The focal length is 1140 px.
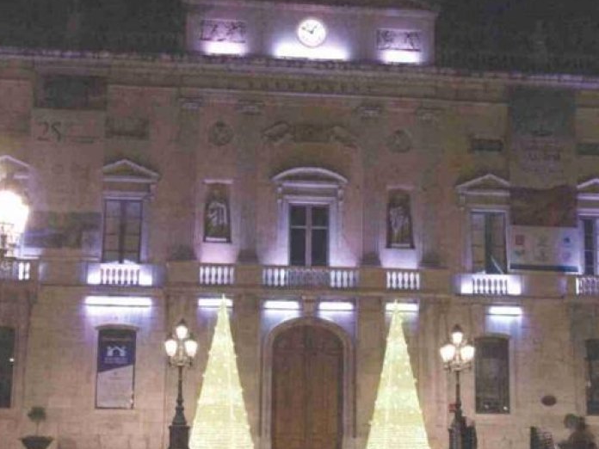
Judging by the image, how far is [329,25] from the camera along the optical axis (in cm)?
3252

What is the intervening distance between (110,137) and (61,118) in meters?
1.43

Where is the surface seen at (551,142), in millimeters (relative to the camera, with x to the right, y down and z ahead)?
(7245, -2365, 32496)

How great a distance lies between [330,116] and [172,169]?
15.4 feet

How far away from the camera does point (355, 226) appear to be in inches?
1247

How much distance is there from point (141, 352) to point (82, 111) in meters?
6.89

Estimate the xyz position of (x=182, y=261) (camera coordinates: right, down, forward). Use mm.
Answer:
(-3176, 988, 30871)

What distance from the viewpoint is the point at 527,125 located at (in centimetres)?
3251

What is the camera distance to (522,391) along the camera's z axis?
31.4 m

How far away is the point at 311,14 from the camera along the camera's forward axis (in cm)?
3246

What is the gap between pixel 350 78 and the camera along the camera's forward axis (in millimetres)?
32278

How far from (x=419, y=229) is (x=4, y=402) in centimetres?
1214

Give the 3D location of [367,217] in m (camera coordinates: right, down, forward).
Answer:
(1.91, -0.20, 31.66)

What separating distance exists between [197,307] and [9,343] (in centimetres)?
514

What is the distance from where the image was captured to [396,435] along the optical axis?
2965cm

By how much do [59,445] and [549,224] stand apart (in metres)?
14.7

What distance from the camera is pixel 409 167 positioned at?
106 ft

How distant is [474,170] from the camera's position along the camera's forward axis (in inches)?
1281
